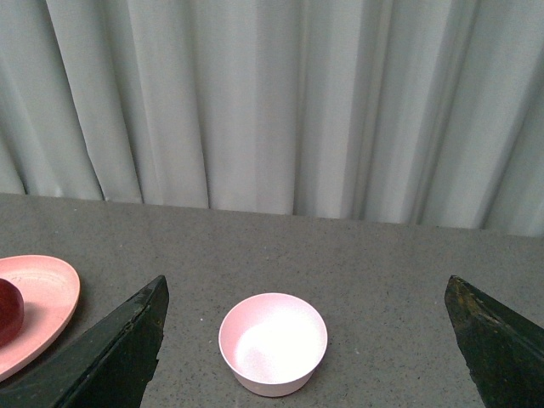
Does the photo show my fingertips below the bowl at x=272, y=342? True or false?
false
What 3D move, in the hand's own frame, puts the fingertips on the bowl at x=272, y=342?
left by 0.3 in, then down by 11.2 in, then forward by 8.0 in
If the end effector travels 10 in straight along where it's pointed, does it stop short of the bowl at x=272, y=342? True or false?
false
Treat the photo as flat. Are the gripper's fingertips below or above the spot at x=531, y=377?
above
